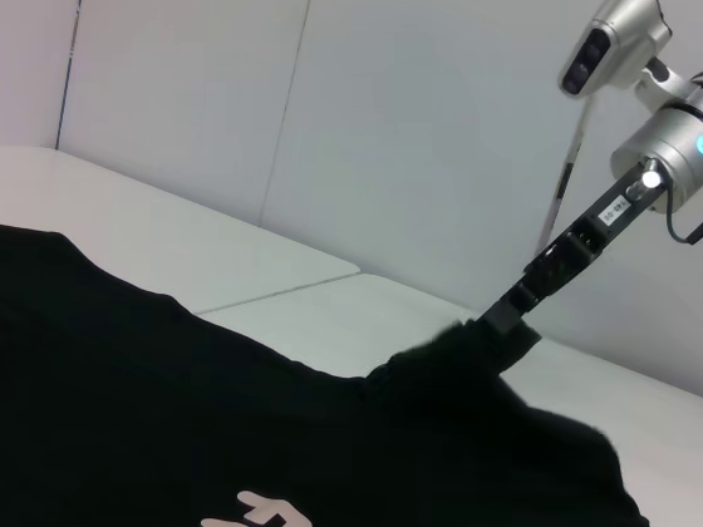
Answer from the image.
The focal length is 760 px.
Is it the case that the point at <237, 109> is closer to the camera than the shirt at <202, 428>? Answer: No.
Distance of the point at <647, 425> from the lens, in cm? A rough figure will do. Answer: 69 centimeters.
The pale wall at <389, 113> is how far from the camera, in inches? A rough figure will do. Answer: 38 inches.
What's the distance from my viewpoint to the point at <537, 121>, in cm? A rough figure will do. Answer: 89 centimeters.
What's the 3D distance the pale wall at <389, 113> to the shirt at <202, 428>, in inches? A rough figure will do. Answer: 23 inches.
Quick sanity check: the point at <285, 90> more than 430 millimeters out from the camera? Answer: Yes.
